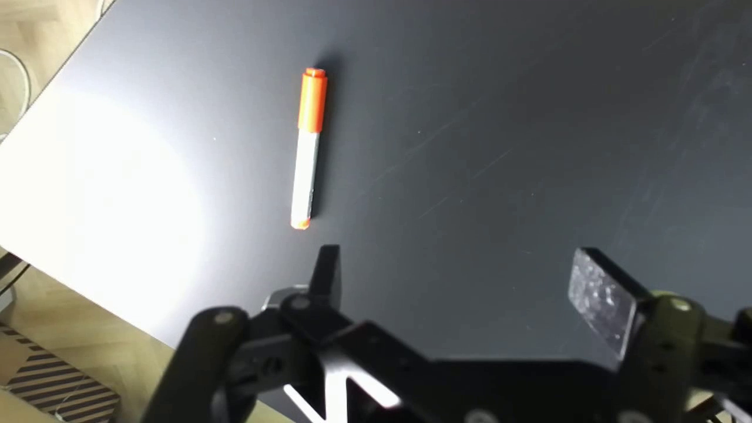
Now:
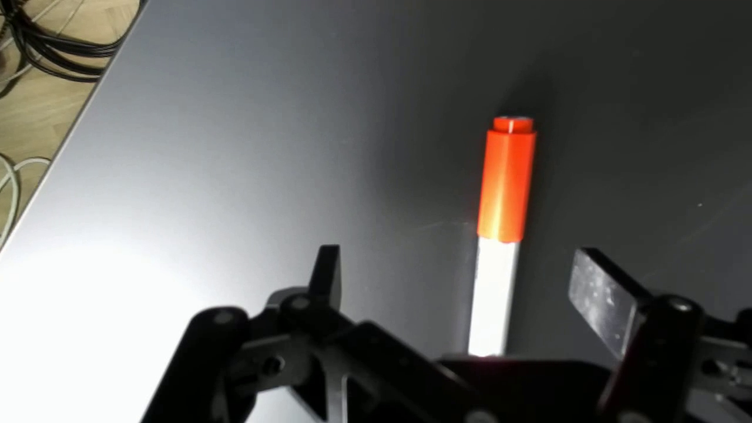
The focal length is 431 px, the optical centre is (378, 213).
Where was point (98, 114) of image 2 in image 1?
[101, 32]
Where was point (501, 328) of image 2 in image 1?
[309, 181]
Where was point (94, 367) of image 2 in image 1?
[83, 174]
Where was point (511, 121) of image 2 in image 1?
[314, 70]
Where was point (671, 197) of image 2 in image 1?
[404, 125]
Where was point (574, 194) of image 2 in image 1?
[354, 116]
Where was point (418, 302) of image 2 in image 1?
[269, 163]
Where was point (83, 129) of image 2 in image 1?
[92, 39]
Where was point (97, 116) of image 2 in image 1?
[101, 33]
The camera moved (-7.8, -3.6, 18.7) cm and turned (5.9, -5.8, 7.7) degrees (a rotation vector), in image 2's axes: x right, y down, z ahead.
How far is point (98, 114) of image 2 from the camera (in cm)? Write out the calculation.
Match in image 1: (101, 32)
Lens distortion: small
Corrected for the turn = (101, 32) rotated by (-5.9, 5.8, -7.7) degrees = (150, 123)
Parallax in x = 150 - 98 = 52 px
Pixels from centre = 150 - 378 = -228 px
Depth = (focal length · move right - pixels from centre · move ahead) / parallax = (431 · (-7.8) - (-228) · 18.7) / 52 = (-3361.8 - (-4263.6)) / 52 = 901.8 / 52 = 17.3 cm
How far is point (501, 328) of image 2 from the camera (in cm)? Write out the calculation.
Match in image 1: (309, 181)
Lens distortion: small
Corrected for the turn = (309, 181) rotated by (-5.9, 5.8, -7.7) degrees = (353, 232)
Parallax in x = 353 - 501 = -148 px
Pixels from centre = 353 - 378 = -25 px
Depth = (focal length · move right - pixels from centre · move ahead) / parallax = (431 · (-7.8) - (-25) · 18.7) / (-148) = (-3361.8 - (-467.5)) / (-148) = -2894.3 / (-148) = 19.6 cm
